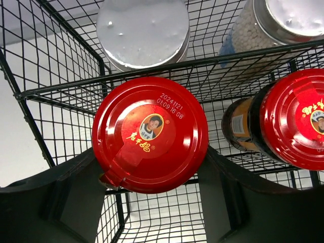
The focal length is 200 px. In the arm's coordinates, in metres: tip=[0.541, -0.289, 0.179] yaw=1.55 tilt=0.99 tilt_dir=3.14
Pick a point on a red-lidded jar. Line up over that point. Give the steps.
Red-lidded jar: pixel (149, 134)
Spot straight below the gripper: (152, 147)
Gap right in the picture ≈ 0.002 m
Gap up in the picture ≈ 0.007 m
Picture right, in the arm's axes = (cos(yaw), sin(yaw)) = (cos(1.55), sin(1.55)) = (0.021, 1.000)
Picture up, in the arm's axes = (-sin(yaw), cos(yaw)) = (-1.000, 0.021)
Move = gap right × picture right + gap up × picture up = 0.002 × (0.021, 1.000) + 0.007 × (-1.000, 0.021) = (-0.007, 0.002) m
Target = tip + move = (0.541, -0.289) + (-0.007, 0.002) = (0.534, -0.287) m
Length of the move = √((-0.007)² + 0.002²) = 0.007 m
Lined up before the move (within 0.02 m)? 0.007 < 0.02, so yes
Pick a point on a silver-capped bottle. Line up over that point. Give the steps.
Silver-capped bottle: pixel (143, 31)
Spot straight below the gripper: (152, 147)
Gap right in the picture ≈ -0.003 m
Gap up in the picture ≈ 0.066 m
Picture right, in the arm's axes = (cos(yaw), sin(yaw)) = (cos(1.55), sin(1.55)) = (0.021, 1.000)
Picture up, in the arm's axes = (-sin(yaw), cos(yaw)) = (-1.000, 0.021)
Move = gap right × picture right + gap up × picture up = -0.003 × (0.021, 1.000) + 0.066 × (-1.000, 0.021) = (-0.066, -0.002) m
Target = tip + move = (0.541, -0.289) + (-0.066, -0.002) = (0.475, -0.291) m
Length of the move = √((-0.066)² + (-0.002)²) = 0.066 m
Lined up before the move (within 0.02 m)? 0.066 ≥ 0.02, so no
